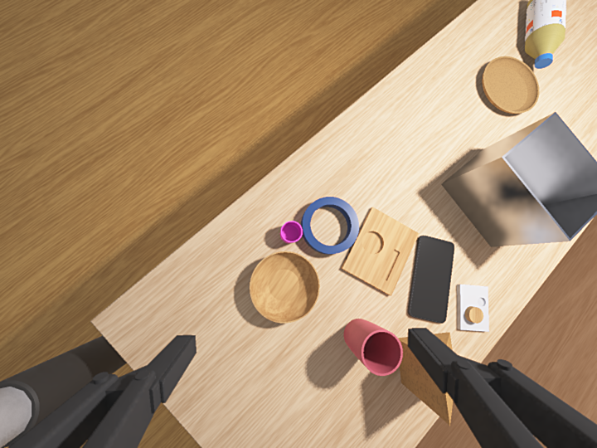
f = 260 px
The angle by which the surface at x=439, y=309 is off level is 0°.
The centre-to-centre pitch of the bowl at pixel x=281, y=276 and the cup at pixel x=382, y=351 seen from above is 16.4 cm.
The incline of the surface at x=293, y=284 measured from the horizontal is 0°.
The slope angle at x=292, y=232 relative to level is 1°.
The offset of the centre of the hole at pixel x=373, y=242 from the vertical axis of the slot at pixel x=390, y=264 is 5.3 cm.
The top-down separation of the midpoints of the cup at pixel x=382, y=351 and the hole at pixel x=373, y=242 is 17.0 cm.
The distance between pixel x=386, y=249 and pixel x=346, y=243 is 8.6 cm.
